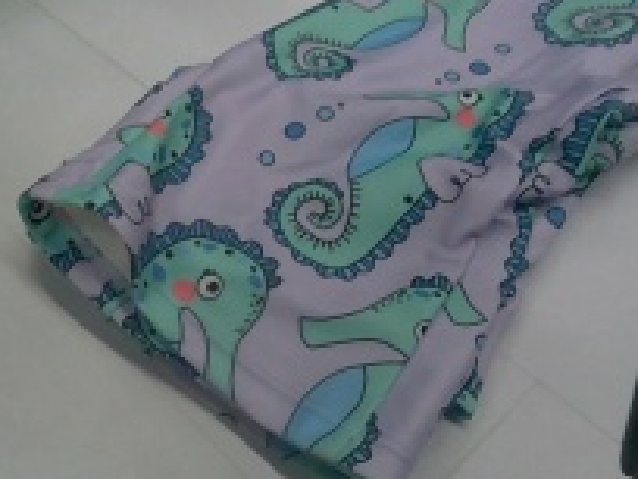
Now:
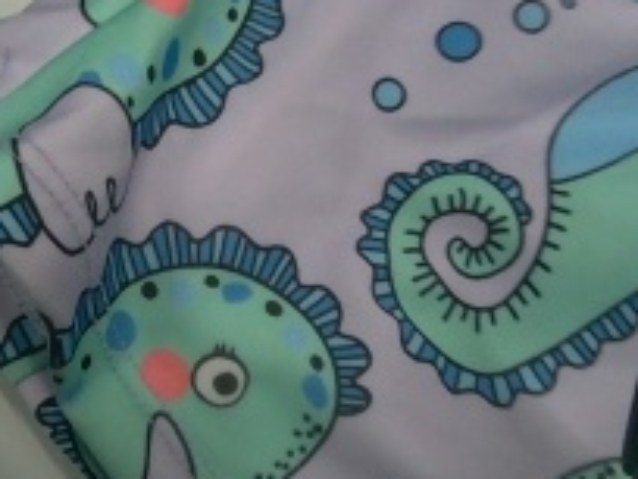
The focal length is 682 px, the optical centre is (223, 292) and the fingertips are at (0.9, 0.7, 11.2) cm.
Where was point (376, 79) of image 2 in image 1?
[259, 152]
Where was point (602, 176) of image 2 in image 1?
[373, 173]
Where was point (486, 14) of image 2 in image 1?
[304, 116]
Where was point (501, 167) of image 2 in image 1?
[327, 178]
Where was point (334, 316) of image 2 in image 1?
[258, 251]
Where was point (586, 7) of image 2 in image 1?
[349, 106]
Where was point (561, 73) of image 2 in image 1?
[345, 135]
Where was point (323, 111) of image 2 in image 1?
[237, 169]
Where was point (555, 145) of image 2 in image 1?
[351, 166]
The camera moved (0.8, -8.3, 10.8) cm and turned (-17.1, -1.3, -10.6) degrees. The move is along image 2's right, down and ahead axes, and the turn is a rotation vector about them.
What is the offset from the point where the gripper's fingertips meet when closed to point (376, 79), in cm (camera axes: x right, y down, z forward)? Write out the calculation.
Match in image 1: (259, 152)
Lens distortion: small
Without the rotation = (259, 152) rotated by (17.1, 1.3, 10.6) degrees = (328, -68)
Disparity in y = -68 − 79 = -147 px
Pixels from centre = -68 − 292 = -360 px
Depth = (focal length × move down − pixels from centre × move ahead) ÷ disparity = (682 × (-8.3) − (-360) × 10.8) ÷ (-147) = (-5660.6 − (-3888)) ÷ (-147) = -1772.6 ÷ (-147) = 12.1 cm
Right of the camera = (x − centre x) × depth ÷ focal length = (376 − 223) × 12.1 ÷ 682 = 2.7 cm
Down from the camera = (y − centre y) × depth ÷ focal length = (79 − 292) × 12.1 ÷ 682 = -3.8 cm
From the fingertips = (right, down, depth) − fingertips = (2.7, -3.8, 12.1) − (0.9, 0.7, 11.2) = (1.8, -4.5, 0.9) cm
Is that point where the fingertips would close? no
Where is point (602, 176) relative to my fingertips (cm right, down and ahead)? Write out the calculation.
Match in image 1: (373, 173)
Lens distortion: small
Without the rotation = (373, 173) rotated by (17.1, 1.3, 10.6) degrees = (447, -19)
Disparity in y = -19 − 176 = -195 px
Pixels from centre = -19 − 292 = -311 px
Depth = (focal length × move down − pixels from centre × move ahead) ÷ disparity = (682 × (-8.3) − (-311) × 10.8) ÷ (-195) = (-5660.6 − (-3358.8)) ÷ (-195) = -2301.8 ÷ (-195) = 11.8 cm
Right of the camera = (x − centre x) × depth ÷ focal length = (602 − 223) × 11.8 ÷ 682 = 6.6 cm
Down from the camera = (y − centre y) × depth ÷ focal length = (176 − 292) × 11.8 ÷ 682 = -2.0 cm
From the fingertips = (right, down, depth) − fingertips = (6.6, -2.0, 11.8) − (0.9, 0.7, 11.2) = (5.7, -2.7, 0.6) cm
Is that point where the fingertips would close? no
